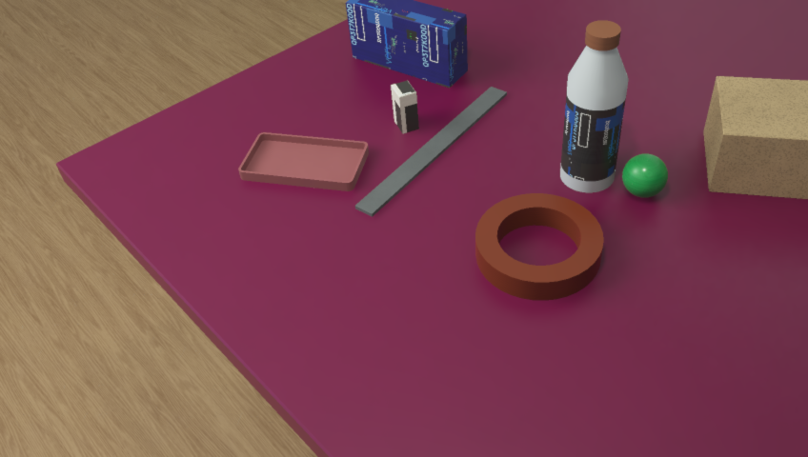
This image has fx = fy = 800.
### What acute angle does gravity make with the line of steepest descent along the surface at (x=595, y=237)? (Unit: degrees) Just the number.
90

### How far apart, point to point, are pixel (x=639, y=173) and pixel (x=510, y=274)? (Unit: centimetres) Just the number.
17

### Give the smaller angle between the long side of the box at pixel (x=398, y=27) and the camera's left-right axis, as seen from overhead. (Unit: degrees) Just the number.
34

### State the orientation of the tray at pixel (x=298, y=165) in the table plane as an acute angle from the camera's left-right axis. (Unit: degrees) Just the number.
13

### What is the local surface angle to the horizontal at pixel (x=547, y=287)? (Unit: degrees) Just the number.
89

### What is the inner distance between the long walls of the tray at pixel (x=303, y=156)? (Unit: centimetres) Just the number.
6

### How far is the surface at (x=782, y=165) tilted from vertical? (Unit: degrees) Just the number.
0

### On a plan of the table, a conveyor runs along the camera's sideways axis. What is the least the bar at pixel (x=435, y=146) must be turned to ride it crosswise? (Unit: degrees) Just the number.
42

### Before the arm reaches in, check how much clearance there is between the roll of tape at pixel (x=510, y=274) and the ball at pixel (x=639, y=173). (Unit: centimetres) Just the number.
6

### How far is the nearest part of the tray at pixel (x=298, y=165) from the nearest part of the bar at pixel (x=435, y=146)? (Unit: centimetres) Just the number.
2

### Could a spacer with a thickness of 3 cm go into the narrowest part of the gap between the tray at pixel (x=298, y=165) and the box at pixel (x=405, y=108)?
Yep.

